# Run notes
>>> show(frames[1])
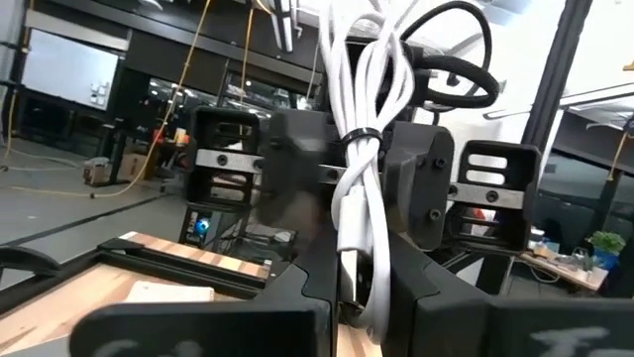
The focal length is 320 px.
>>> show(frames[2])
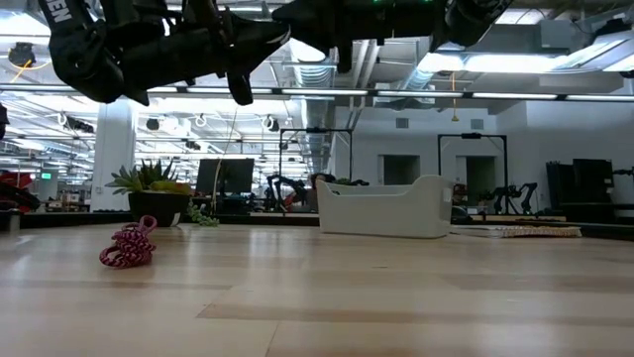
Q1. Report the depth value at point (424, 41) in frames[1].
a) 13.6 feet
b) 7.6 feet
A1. a

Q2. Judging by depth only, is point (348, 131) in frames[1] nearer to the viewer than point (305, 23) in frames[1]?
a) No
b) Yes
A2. b

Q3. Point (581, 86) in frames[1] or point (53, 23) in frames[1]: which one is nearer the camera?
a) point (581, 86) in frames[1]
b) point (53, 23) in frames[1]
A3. a

